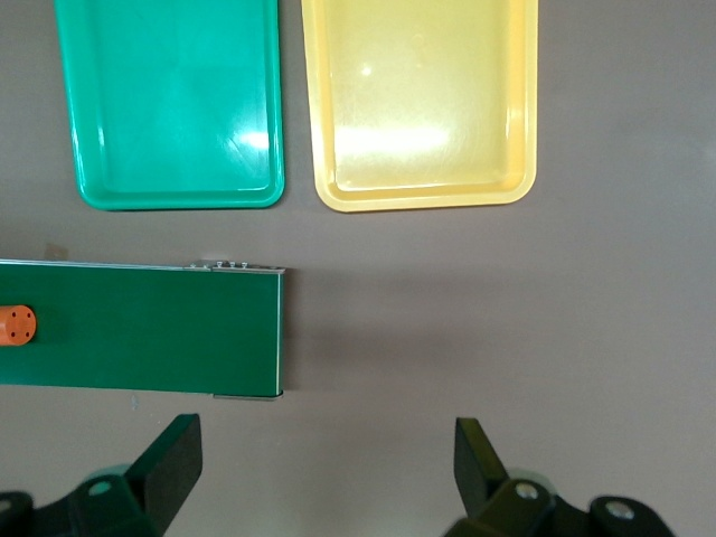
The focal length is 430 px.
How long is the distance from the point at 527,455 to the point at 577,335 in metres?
0.184

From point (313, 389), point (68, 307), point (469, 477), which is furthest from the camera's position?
point (313, 389)

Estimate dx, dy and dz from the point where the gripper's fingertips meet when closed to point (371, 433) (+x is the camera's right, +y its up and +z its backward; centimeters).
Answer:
(2.6, -16.6, -43.3)

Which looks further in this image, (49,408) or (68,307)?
(49,408)

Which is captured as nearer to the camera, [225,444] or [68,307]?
[68,307]

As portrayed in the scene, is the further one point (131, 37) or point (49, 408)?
point (49, 408)

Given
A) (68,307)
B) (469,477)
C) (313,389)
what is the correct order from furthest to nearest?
(313,389) → (68,307) → (469,477)

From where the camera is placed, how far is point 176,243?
556mm

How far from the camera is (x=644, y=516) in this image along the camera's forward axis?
0.308 feet

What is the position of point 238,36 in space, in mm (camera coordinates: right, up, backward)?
(-146, 280, -515)

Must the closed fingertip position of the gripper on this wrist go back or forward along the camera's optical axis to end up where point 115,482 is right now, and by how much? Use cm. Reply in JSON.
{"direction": "back", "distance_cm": 5.4}

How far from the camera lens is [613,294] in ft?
1.846

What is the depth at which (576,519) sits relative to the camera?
101mm

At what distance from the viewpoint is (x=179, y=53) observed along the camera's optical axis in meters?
0.518

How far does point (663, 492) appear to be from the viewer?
60.9 cm

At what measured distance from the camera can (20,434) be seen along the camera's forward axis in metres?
0.601

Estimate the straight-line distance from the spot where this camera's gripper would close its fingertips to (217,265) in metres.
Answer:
0.382

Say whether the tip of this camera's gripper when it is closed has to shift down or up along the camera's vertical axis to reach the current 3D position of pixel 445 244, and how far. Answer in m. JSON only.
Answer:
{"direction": "up", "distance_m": 0.093}

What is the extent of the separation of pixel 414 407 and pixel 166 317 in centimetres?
34.0

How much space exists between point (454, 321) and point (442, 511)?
0.927ft

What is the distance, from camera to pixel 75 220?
21.75 inches

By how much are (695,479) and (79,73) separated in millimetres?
968

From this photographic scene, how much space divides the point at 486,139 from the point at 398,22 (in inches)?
6.81

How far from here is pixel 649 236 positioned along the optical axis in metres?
0.550

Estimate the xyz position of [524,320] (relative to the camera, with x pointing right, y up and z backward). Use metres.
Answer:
(0.215, -0.066, -0.569)

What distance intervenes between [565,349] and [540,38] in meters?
0.392

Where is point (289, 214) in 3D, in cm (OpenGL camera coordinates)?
(-9.1, 7.1, -54.9)
